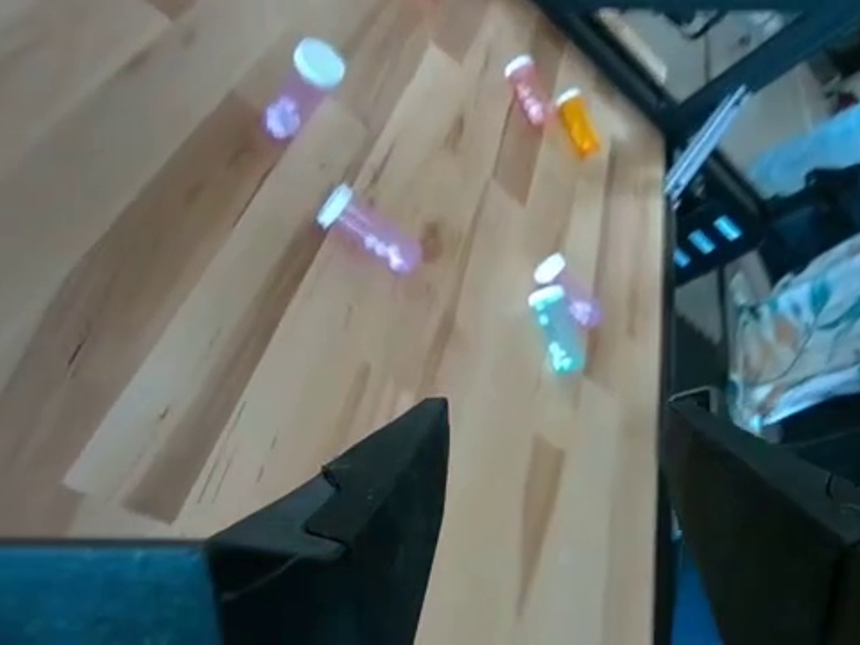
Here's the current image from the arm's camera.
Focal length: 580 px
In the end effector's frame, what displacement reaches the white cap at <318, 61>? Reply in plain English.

Measured from the fingertips in the end effector's frame, the white cap at <318, 61> lies 14.4 centimeters left, 9.1 centimeters up and 33.1 centimeters forward.

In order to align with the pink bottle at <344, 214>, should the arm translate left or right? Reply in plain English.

To center on the pink bottle at <344, 214>, the arm must translate left.

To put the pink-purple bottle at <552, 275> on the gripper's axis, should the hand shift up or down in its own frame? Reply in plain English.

In the gripper's frame, pointing straight at the pink-purple bottle at <552, 275> requires the gripper to move down.

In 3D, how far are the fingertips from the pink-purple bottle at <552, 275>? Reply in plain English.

Measured at the fingertips, my distance to the pink-purple bottle at <552, 275> is 35.7 centimeters.

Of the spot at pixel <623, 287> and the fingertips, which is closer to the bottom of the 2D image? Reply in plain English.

The fingertips are closer to the bottom edge than the spot at pixel <623, 287>.

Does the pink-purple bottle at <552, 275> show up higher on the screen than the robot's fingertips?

Yes.

